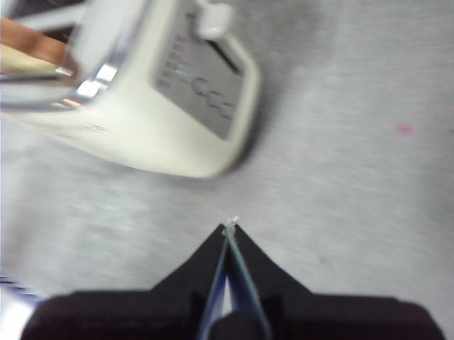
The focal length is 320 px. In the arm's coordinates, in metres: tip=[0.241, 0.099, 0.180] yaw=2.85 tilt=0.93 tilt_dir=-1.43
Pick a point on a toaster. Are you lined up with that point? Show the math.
Toaster: at (152, 99)
Going straight down, the gripper lands at: (329, 278)
Gap right in the picture ≈ -0.078 m
Gap up in the picture ≈ 0.110 m
Picture right, in the arm's axes = (cos(yaw), sin(yaw)) = (cos(2.85), sin(2.85)) = (-0.958, 0.287)
Picture up, in the arm's axes = (-sin(yaw), cos(yaw)) = (-0.287, -0.958)
Move = gap right × picture right + gap up × picture up = -0.078 × (-0.958, 0.287) + 0.110 × (-0.287, -0.958) = (0.043, -0.128) m
New position = tip + move = (0.241, 0.099) + (0.043, -0.128) = (0.284, -0.029) m
Distance to move = √(0.043² + (-0.128)²) = 0.135 m
Lined up (within 0.02 m)? 0.135 ≥ 0.02, so no
